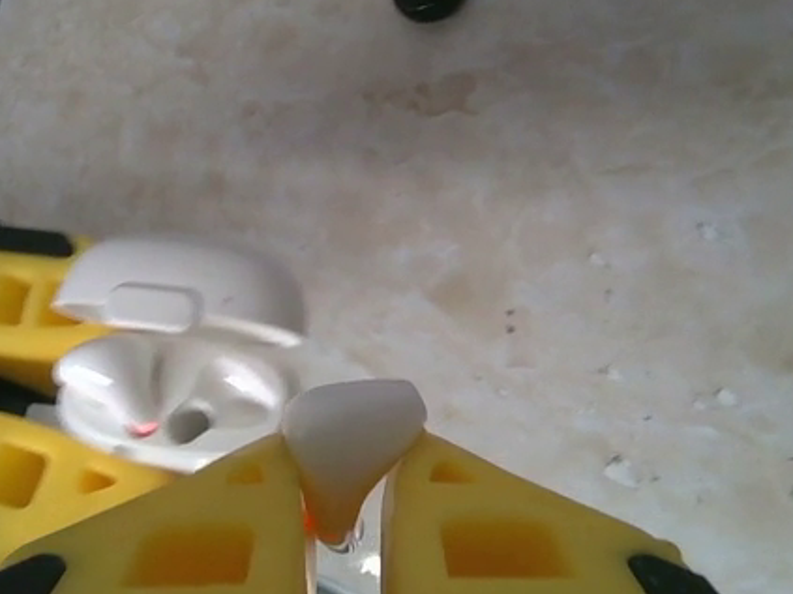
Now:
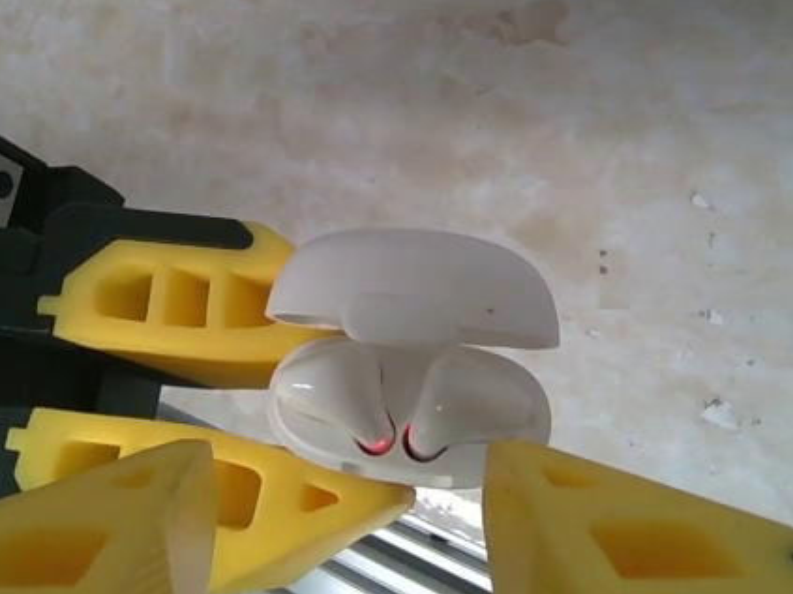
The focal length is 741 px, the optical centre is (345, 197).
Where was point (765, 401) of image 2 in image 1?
[662, 458]
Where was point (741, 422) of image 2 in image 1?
[640, 479]
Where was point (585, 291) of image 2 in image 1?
[494, 350]
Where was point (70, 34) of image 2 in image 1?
[44, 117]
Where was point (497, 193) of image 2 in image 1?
[414, 257]
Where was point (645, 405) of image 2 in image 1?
[551, 464]
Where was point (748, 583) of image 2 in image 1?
on the gripper
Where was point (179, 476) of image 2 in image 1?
on the gripper
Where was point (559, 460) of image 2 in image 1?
on the gripper
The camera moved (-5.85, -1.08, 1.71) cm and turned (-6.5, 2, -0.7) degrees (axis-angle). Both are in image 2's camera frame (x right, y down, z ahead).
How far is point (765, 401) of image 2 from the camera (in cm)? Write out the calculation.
Same point in image 1: (662, 458)
Lens distortion: small
Without the rotation = (662, 458) rotated by (6.5, -2, 0.7) degrees = (620, 367)
Disparity in x = 620 − 765 = -145 px
Pixels from centre = 620 − 345 = 275 px
Depth = (focal length × move right − pixels from centre × move ahead) ÷ disparity = (741 × (-5.85) − 275 × 1.71) ÷ (-145) = (-4334.85 − 470.25) ÷ (-145) = -4805.1 ÷ (-145) = 33.1 cm
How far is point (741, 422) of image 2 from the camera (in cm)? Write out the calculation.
Same point in image 1: (640, 479)
Lens distortion: small
Without the rotation = (640, 479) rotated by (6.5, -2, 0.7) degrees = (598, 387)
Disparity in x = 598 − 741 = -143 px
Pixels from centre = 598 − 345 = 253 px
Depth = (focal length × move right − pixels from centre × move ahead) ÷ disparity = (741 × (-5.85) − 253 × 1.71) ÷ (-143) = (-4334.85 − 432.63) ÷ (-143) = -4767.48 ÷ (-143) = 33.3 cm
